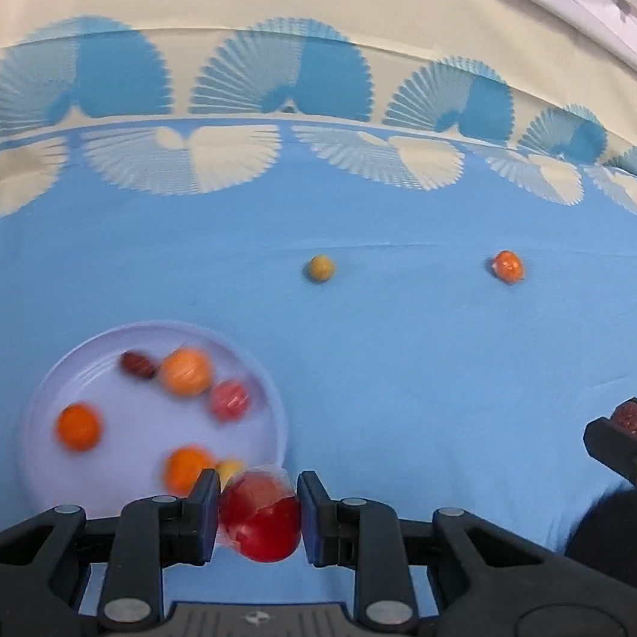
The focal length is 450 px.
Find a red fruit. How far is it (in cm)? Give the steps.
Pixel: (229, 398)
Opposite edges: (209, 400), (249, 400)
Apparent size = 249 - 209 = 40 px
True size ≈ 3.0 cm
Depth = focal length · true size / apparent size = 450 · 3.0 / 40 = 33.8 cm
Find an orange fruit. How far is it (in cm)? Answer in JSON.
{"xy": [79, 425], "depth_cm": 30.5}
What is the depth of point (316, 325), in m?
0.407
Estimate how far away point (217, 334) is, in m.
0.361
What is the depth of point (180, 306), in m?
0.409
